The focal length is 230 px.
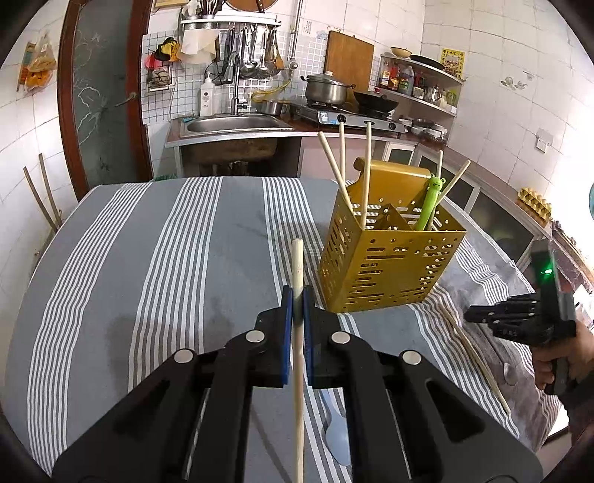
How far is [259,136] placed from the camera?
34.95 inches

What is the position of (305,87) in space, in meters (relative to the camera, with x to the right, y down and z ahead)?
(0.060, -1.023, 1.322)

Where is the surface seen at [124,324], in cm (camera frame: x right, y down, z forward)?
(-20.4, 10.3, 20.1)

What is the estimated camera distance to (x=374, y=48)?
4.254 ft

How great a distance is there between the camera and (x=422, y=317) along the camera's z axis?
26.6 centimetres

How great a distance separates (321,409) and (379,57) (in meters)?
2.14

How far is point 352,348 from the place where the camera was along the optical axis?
0.07 metres

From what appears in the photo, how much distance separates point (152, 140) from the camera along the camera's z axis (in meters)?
1.13

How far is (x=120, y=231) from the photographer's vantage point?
315 mm

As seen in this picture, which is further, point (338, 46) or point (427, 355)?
point (338, 46)

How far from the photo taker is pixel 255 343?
0.07 m

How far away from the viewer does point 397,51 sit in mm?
1233

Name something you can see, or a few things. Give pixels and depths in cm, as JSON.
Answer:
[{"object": "thin wooden chopstick", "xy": [297, 268], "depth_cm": 12.1}]

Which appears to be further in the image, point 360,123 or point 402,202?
point 360,123

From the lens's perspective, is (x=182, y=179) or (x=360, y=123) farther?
(x=360, y=123)

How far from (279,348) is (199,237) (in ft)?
0.99

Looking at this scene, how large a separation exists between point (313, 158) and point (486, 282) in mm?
978

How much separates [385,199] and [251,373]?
0.820ft
